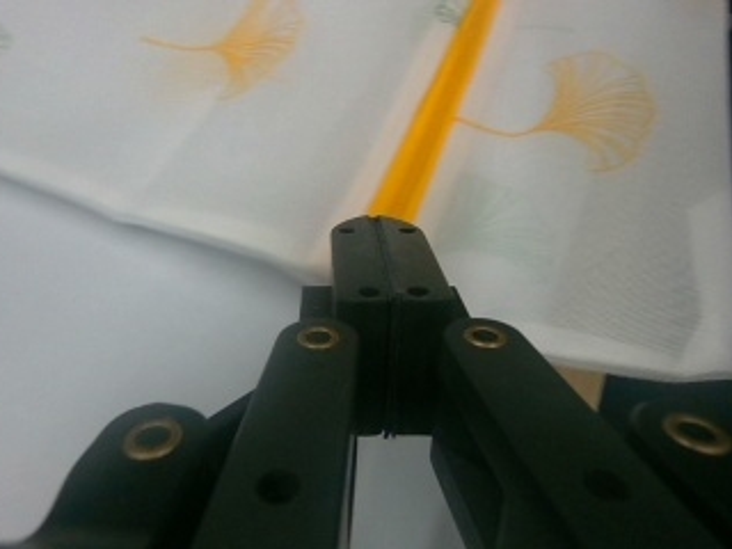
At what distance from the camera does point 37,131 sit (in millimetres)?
166

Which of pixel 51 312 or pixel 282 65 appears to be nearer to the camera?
pixel 51 312

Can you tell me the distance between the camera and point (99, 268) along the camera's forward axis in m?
0.141

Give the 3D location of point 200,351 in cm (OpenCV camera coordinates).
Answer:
(-4.3, 2.0, 12.8)

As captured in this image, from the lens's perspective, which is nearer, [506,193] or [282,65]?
[506,193]

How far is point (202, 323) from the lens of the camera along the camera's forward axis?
13.2 cm

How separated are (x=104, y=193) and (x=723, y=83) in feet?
0.709

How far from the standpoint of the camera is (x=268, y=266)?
0.463 ft

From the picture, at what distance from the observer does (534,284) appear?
137 millimetres

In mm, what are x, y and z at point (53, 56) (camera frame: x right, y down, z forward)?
(-120, -84, 184)

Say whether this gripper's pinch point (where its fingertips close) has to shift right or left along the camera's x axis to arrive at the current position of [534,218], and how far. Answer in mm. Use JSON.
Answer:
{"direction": "right", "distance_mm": 50}

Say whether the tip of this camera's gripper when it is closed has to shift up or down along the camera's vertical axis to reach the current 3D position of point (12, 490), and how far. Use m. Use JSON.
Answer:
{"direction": "down", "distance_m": 0.054}

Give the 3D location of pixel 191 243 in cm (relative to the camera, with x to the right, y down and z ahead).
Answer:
(-5.2, -0.9, 14.6)

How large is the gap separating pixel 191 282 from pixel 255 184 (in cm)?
3.8

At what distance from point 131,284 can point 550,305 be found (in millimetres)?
116

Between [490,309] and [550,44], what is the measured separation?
0.121 meters

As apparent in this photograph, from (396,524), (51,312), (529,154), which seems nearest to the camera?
(396,524)

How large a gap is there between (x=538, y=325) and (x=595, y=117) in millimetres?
84

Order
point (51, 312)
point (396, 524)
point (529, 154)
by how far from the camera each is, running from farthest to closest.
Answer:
point (529, 154), point (51, 312), point (396, 524)

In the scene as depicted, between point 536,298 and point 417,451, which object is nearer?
point 417,451

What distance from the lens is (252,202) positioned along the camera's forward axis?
0.152 metres

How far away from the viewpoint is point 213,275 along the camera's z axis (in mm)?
140

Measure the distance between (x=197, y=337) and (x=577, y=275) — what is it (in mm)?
104

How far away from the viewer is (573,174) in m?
0.157

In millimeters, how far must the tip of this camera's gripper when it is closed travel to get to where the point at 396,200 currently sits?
48

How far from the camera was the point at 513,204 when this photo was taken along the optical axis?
0.496 ft

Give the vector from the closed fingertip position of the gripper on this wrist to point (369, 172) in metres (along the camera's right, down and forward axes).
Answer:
(0.002, -0.028, 0.050)
